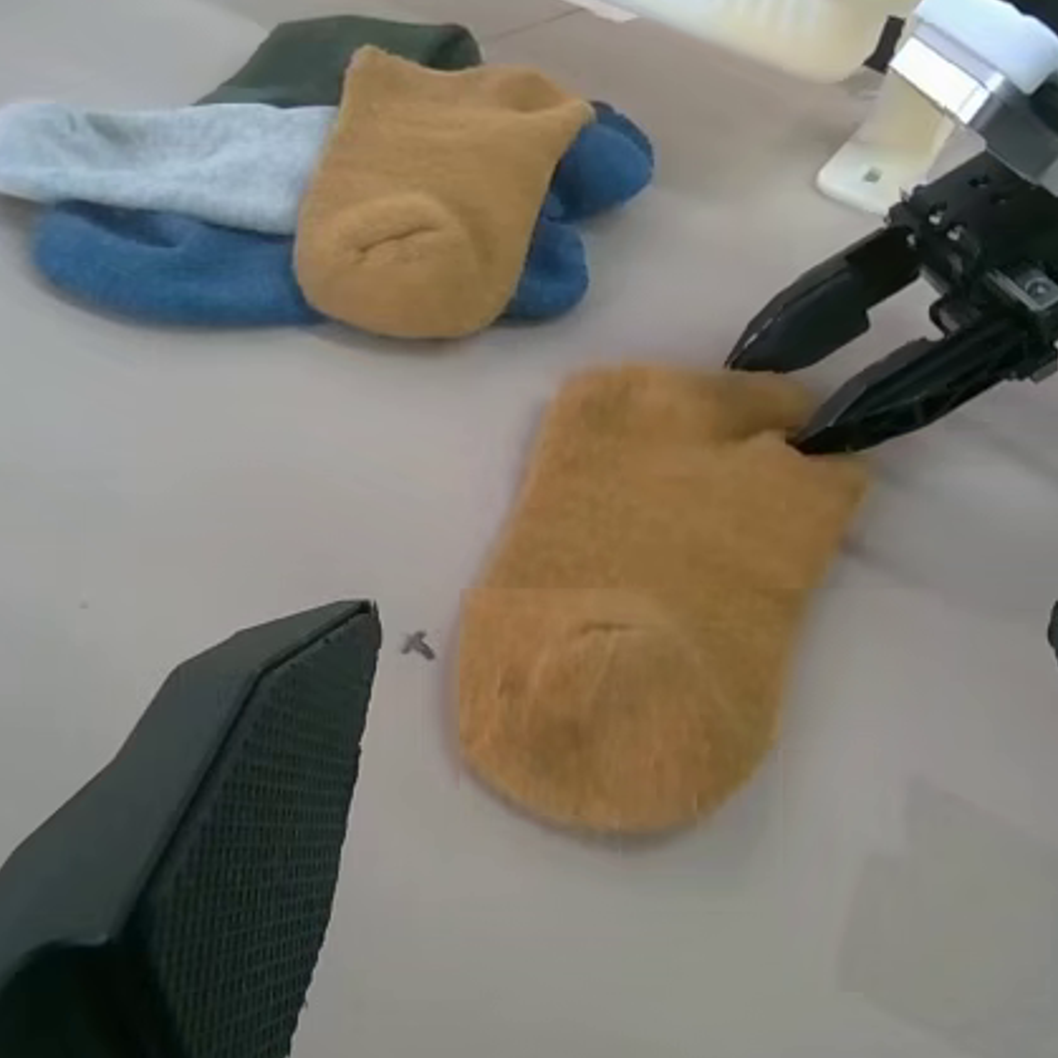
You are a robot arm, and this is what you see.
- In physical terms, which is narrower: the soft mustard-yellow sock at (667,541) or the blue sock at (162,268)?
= blue sock
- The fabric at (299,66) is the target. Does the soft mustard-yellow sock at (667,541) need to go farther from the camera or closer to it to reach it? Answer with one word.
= farther
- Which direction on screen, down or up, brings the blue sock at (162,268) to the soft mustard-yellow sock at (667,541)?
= down
